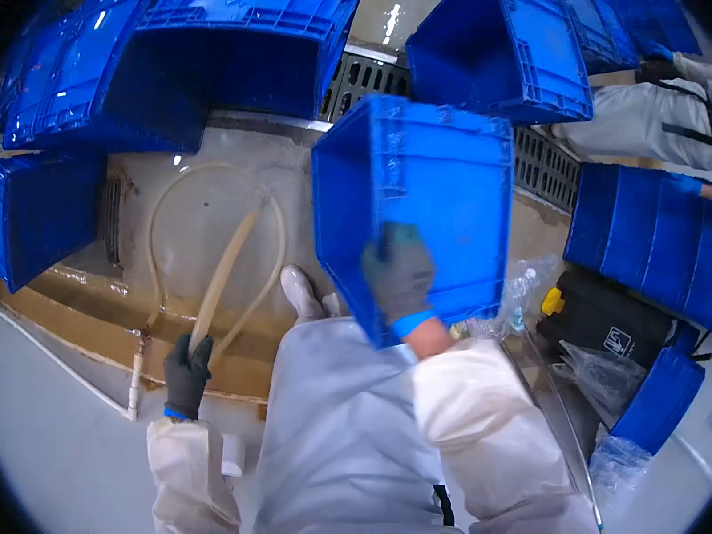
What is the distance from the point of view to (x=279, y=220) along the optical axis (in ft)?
3.001

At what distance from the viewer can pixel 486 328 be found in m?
1.070

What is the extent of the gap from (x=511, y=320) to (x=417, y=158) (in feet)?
3.213

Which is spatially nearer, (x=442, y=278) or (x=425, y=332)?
(x=425, y=332)

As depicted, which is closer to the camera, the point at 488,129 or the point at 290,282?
the point at 488,129

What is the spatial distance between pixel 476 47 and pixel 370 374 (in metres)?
1.301

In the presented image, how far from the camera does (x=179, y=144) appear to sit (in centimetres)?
75.9

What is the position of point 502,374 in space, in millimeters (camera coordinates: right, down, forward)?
(173, 127, 271)

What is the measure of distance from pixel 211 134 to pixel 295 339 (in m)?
0.742

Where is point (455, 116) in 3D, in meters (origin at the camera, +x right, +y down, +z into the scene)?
(0.150, -0.232, 0.352)

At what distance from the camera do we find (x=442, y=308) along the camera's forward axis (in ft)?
1.449

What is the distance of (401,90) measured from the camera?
34.14 inches

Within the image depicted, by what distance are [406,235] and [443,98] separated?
37.34 inches

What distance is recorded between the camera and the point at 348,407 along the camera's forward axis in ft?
1.570

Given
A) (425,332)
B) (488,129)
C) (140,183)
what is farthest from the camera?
(140,183)

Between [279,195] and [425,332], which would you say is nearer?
[425,332]

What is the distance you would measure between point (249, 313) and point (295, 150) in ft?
1.925

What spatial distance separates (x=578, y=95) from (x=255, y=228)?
41.65 inches

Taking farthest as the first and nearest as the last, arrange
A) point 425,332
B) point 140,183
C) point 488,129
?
point 140,183
point 488,129
point 425,332

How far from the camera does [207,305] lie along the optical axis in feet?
1.136

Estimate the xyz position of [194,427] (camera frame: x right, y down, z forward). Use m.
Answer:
(-0.213, 0.209, 0.266)

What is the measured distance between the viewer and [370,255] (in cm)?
36.3

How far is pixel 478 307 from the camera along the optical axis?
0.466m
